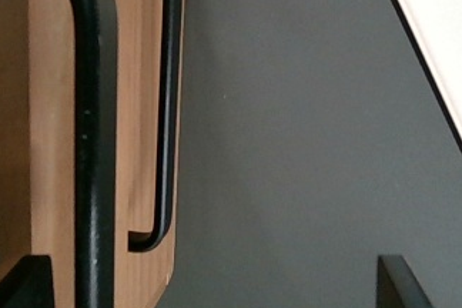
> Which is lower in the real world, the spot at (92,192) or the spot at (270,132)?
The spot at (270,132).
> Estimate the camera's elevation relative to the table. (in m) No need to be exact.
0.40m.
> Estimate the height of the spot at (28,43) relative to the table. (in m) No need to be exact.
0.24m.
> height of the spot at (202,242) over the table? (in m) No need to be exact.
0.00m.
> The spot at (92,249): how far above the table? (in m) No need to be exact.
0.27m.
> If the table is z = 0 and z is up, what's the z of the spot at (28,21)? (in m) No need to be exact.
0.24m.
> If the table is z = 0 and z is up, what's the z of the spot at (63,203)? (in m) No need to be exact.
0.23m.
